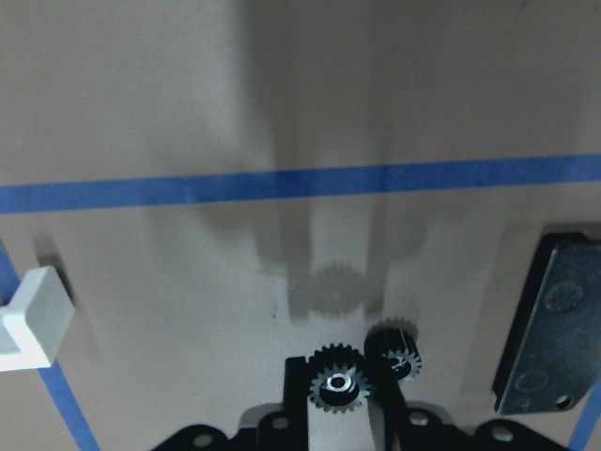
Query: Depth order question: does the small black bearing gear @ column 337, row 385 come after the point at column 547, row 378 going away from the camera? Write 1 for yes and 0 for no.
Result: 0
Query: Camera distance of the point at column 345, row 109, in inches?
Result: 5.1
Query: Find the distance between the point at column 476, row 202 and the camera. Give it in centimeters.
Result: 14.8
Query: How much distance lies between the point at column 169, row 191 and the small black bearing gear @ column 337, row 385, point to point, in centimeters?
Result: 8.8
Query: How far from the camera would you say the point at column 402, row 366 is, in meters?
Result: 0.175
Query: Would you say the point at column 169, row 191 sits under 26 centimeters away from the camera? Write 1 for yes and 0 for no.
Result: 1
